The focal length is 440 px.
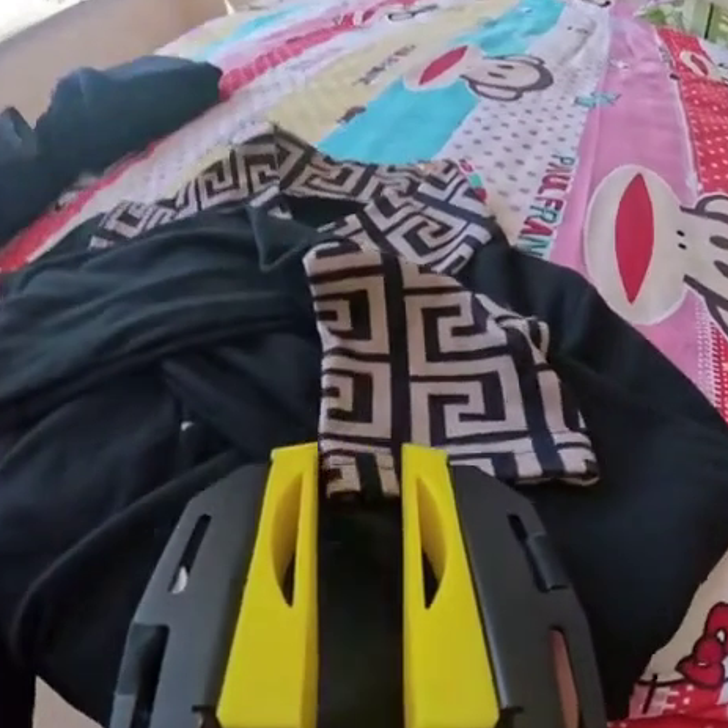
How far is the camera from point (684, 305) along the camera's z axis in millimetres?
232

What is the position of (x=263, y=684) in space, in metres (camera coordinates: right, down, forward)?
(-0.016, 0.048, 0.054)

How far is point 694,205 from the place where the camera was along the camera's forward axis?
1.000ft

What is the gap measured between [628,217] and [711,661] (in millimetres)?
294

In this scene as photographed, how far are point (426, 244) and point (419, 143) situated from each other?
6.93 inches

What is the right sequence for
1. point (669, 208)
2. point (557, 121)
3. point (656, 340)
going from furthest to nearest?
point (557, 121) → point (669, 208) → point (656, 340)

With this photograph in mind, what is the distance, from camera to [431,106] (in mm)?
436

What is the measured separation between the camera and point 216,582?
0.237ft

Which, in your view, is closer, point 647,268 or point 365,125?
point 647,268

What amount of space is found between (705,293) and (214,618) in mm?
314

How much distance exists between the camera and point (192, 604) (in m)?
0.067

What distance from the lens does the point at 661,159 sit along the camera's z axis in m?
0.353

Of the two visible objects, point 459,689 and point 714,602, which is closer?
point 459,689

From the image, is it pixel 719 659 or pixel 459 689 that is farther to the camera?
pixel 719 659

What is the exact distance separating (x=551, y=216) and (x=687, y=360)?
0.150 m

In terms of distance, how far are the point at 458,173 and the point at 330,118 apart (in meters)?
0.191

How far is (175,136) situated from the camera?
500 mm

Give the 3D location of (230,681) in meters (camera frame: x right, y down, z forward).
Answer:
(-0.021, 0.048, 0.054)

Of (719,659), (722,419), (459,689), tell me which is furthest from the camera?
(722,419)

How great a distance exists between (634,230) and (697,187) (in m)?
0.128

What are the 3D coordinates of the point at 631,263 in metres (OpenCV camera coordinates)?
(0.172, -0.073, 0.261)

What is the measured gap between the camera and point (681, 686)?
0.099m

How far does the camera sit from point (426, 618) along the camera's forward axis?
0.218ft
